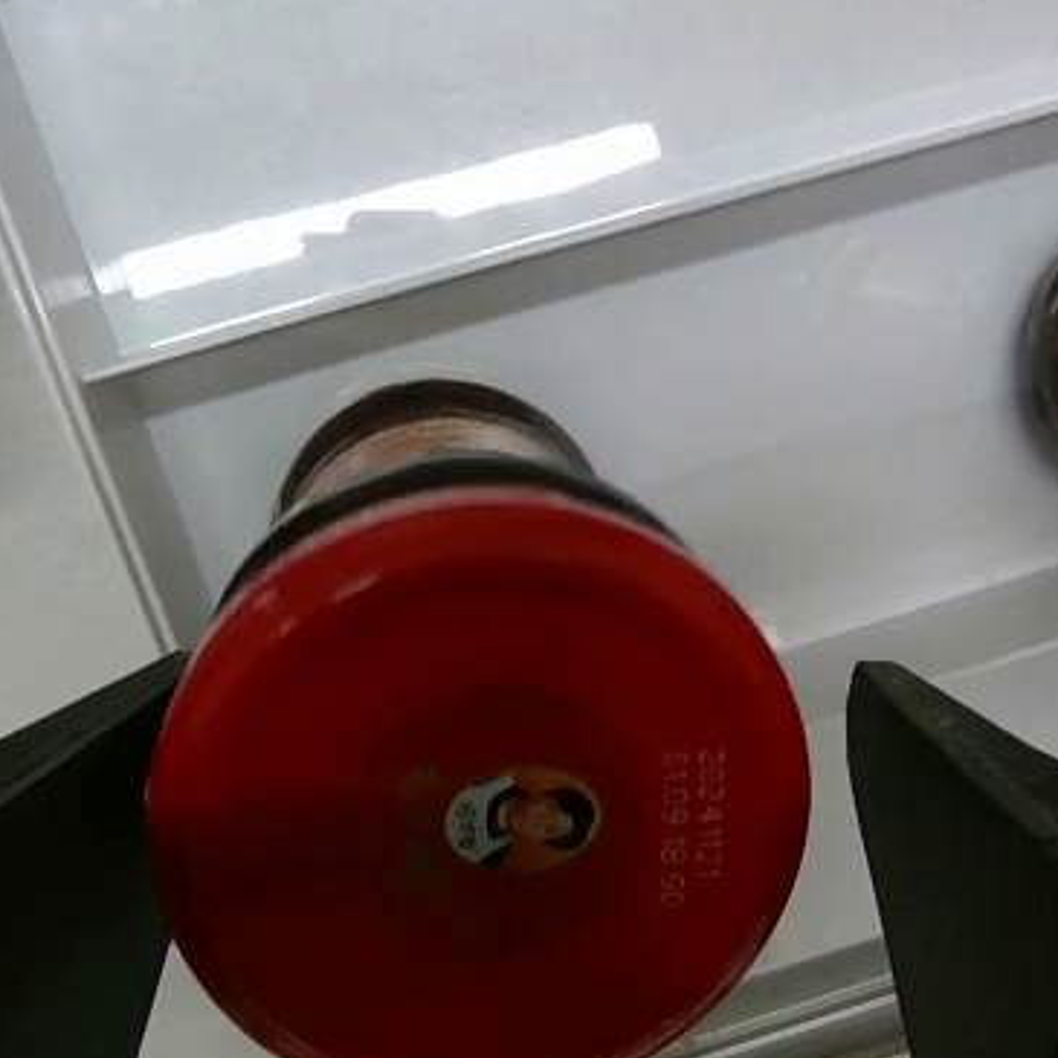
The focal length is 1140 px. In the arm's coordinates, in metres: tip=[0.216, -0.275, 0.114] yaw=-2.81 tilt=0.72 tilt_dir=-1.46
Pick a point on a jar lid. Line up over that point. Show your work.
Jar lid: pixel (479, 798)
Where the gripper would land: (528, 683)
Error right in the picture ≈ -0.011 m
Error up in the picture ≈ 0.004 m
Picture right, in the arm's axes = (cos(yaw), sin(yaw)) = (cos(-2.81), sin(-2.81)) = (-0.946, -0.326)
Picture up, in the arm's axes = (-sin(yaw), cos(yaw)) = (0.326, -0.946)
Move = error right · picture right + error up · picture up = -0.011 · (-0.946, -0.326) + 0.004 · (0.326, -0.946) = (0.012, 0.000) m
New position = tip + move = (0.216, -0.275) + (0.012, 0.000) = (0.228, -0.275) m
Length of the move = √(0.012² + 0.000²) = 0.012 m
Lined up before the move (within 0.02 m)? 0.012 < 0.02, so yes
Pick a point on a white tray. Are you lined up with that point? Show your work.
White tray: pixel (273, 108)
Where the gripper would land: (528, 683)
Error right in the picture ≈ -0.036 m
Error up in the picture ≈ 0.089 m
Picture right, in the arm's axes = (cos(yaw), sin(yaw)) = (cos(-2.81), sin(-2.81)) = (-0.946, -0.326)
Picture up, in the arm's axes = (-sin(yaw), cos(yaw)) = (0.326, -0.946)
Move = error right · picture right + error up · picture up = -0.036 · (-0.946, -0.326) + 0.089 · (0.326, -0.946) = (0.063, -0.072) m
New position = tip + move = (0.216, -0.275) + (0.063, -0.072) = (0.279, -0.347) m
Length of the move = √(0.063² + (-0.072)²) = 0.096 m
Lined up (within 0.02 m)? 0.096 ≥ 0.02, so no
